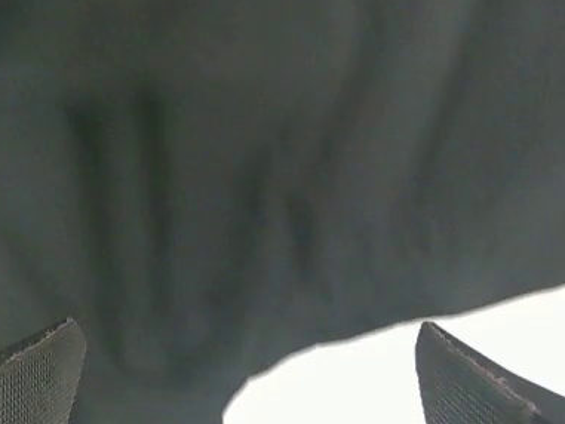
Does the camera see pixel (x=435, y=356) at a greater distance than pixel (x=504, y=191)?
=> No.
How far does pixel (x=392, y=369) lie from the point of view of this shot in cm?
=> 34.7 cm.
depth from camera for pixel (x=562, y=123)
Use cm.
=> 33.8 cm.
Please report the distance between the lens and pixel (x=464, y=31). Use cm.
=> 28.7 cm.
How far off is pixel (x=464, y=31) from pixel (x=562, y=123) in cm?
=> 9.5 cm.
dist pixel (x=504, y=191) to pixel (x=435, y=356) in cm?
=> 23.2 cm.
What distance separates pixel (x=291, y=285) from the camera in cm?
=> 29.4 cm.
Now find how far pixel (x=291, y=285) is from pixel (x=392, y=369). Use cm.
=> 10.0 cm.
